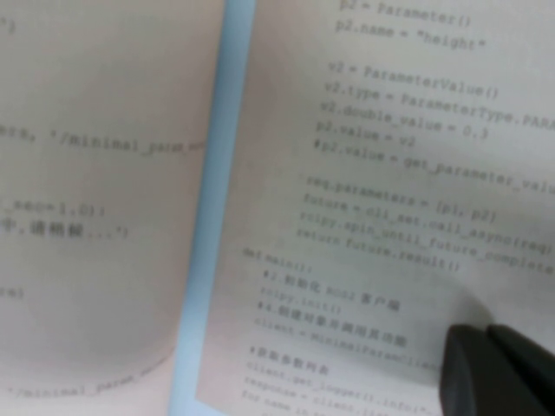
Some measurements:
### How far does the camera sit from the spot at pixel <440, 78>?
About 11.1 cm

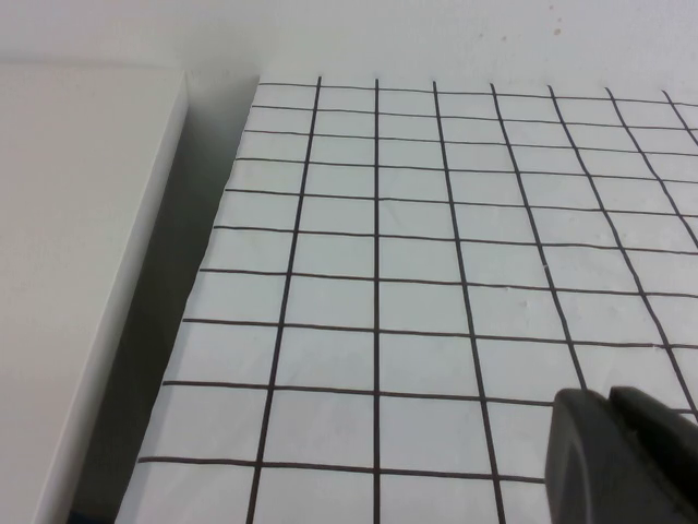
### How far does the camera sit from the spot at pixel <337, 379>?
About 31.9 cm

